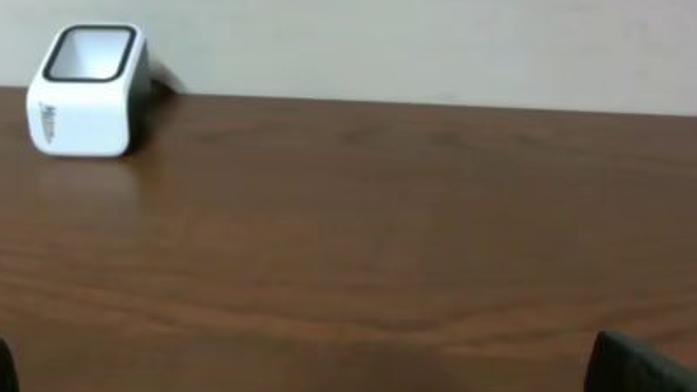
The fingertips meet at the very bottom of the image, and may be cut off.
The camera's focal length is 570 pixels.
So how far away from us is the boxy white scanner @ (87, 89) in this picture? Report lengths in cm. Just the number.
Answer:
46.9
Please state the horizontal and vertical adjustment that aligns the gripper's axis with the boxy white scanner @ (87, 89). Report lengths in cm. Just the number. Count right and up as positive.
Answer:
-17.4, -5.3
